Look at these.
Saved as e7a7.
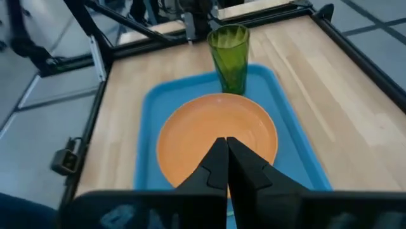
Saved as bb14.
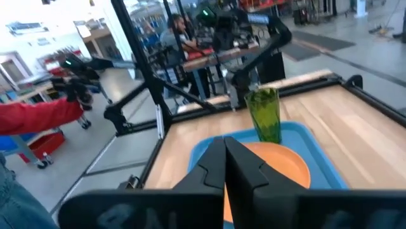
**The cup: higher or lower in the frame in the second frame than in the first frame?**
lower

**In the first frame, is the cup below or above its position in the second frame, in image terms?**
above

